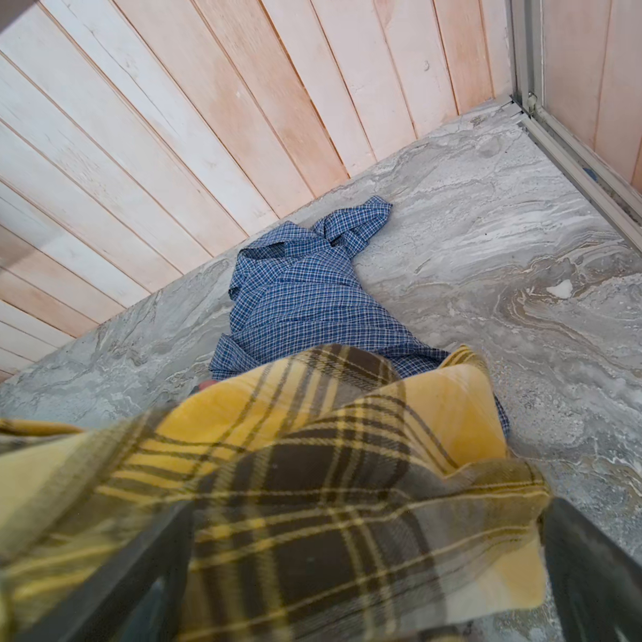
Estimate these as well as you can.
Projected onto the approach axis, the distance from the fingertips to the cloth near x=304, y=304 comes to 0.289 m.
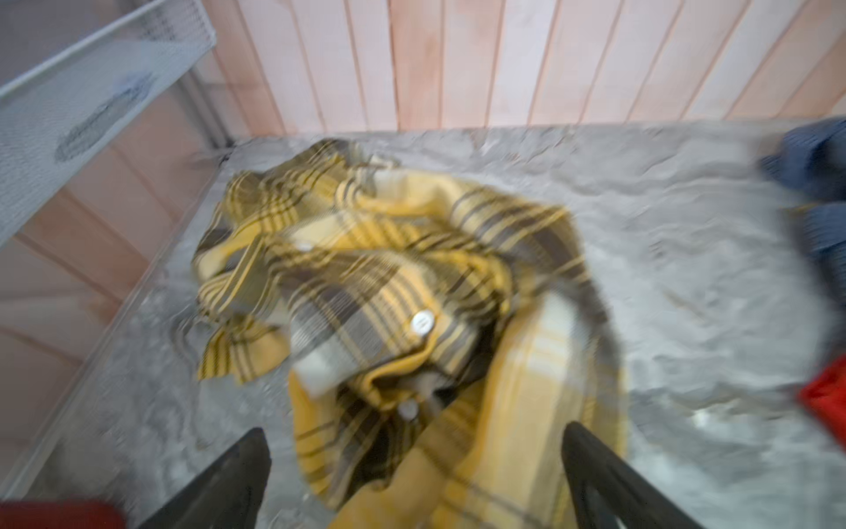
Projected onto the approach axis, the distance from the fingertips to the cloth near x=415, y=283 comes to 0.082 m.
